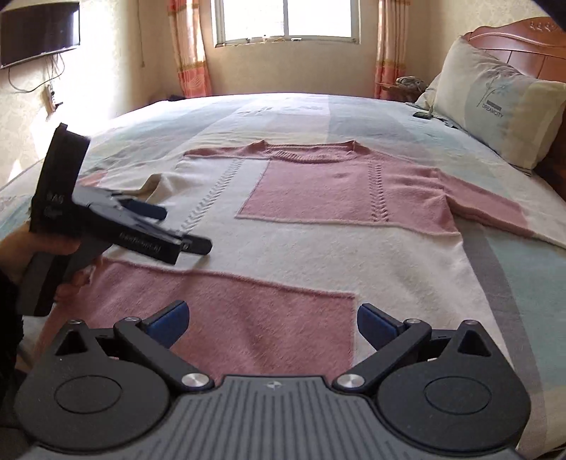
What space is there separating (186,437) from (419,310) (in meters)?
0.216

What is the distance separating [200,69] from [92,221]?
2.630 meters

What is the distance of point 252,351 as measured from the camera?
0.182 m

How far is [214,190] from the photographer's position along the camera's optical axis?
38.4 cm

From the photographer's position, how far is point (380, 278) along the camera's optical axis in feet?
0.759

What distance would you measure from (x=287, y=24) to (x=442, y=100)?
1948 mm

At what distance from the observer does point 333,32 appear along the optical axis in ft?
6.228

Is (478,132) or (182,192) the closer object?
(182,192)

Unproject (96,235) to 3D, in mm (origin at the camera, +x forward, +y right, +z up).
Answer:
(178, -144, 6)

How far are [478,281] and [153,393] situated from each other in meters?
0.287

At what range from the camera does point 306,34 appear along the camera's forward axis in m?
1.959

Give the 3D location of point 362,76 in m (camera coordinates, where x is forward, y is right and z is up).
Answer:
(2.026, 0.834, 1.575)

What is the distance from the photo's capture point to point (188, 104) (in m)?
1.215

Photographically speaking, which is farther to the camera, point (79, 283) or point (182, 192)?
point (182, 192)

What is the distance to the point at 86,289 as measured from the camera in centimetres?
22.9

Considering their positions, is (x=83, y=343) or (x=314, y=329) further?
(x=314, y=329)

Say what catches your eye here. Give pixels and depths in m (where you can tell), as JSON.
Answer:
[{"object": "bed", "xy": [283, 109], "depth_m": 0.874}, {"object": "wall-mounted screen", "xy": [38, 32]}, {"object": "window", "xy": [286, 17]}]

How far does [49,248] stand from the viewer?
163 millimetres
